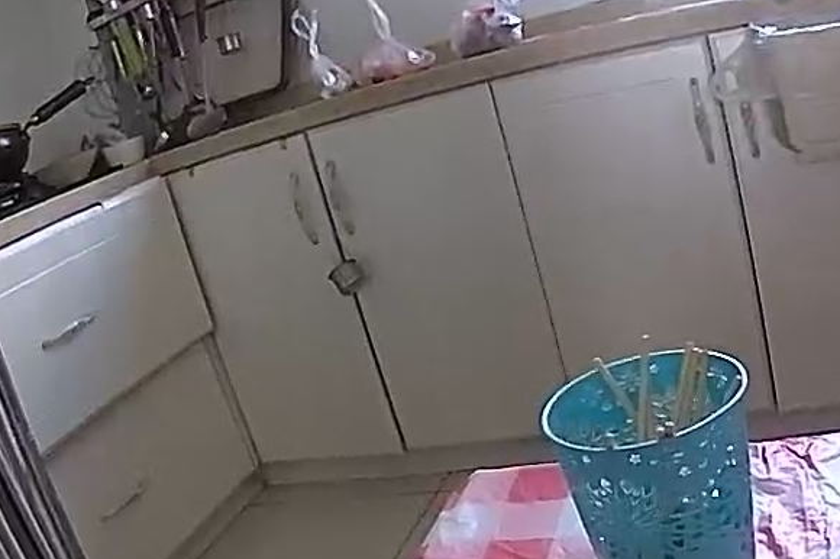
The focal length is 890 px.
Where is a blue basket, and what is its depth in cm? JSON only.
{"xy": [669, 511], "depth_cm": 52.4}
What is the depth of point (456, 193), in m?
1.54
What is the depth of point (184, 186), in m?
1.66
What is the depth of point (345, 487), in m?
1.87
